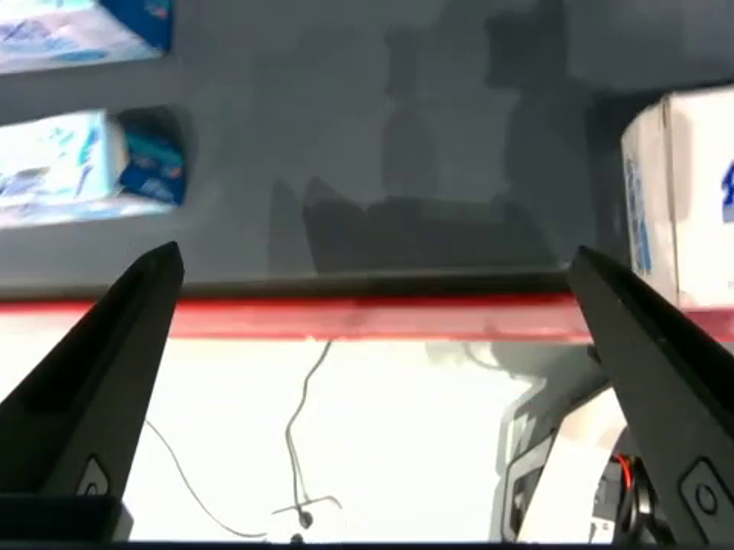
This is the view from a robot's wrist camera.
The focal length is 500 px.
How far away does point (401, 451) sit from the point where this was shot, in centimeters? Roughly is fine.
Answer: ~106 centimeters
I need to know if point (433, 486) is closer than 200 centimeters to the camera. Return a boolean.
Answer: true
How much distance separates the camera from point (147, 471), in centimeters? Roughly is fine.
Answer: ~119 centimeters
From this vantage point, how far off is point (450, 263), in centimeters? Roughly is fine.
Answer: ~18 centimeters
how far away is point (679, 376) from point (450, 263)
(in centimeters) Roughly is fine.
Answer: ~10 centimeters
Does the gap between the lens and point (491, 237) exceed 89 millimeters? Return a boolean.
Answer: true
